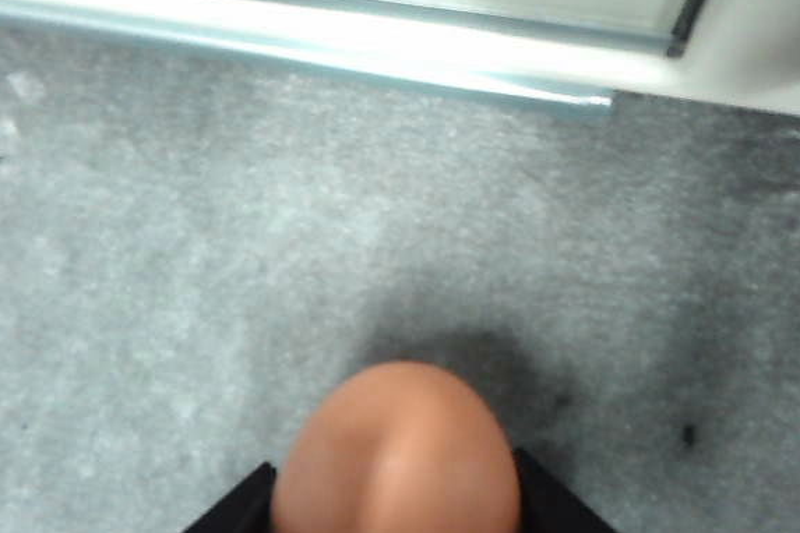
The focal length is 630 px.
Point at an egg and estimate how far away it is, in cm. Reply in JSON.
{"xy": [395, 508], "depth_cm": 8.9}
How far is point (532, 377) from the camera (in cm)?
12.6
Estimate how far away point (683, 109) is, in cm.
12.5
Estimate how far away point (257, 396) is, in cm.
13.8
